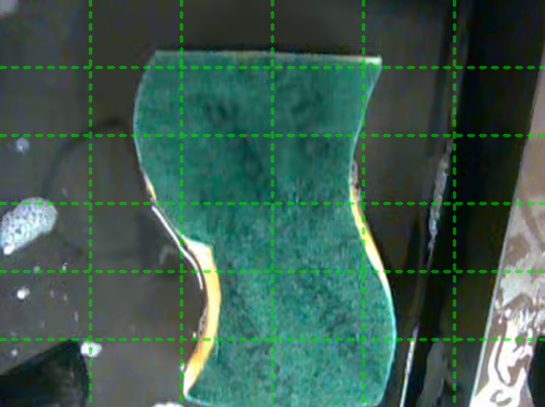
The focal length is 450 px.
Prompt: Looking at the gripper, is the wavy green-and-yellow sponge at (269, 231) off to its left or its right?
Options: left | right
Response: left

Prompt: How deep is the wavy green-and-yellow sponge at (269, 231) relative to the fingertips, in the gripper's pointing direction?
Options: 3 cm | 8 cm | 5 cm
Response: 5 cm

